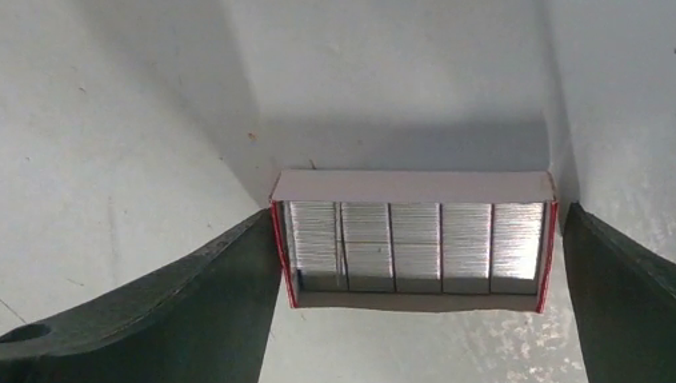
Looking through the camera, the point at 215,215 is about 163 millimeters away.
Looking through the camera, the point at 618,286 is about 101 millimeters away.
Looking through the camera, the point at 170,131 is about 150 millimeters away.
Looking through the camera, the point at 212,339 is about 105 millimeters away.
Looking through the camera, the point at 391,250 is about 148 millimeters away.
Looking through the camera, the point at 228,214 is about 161 millimeters away.
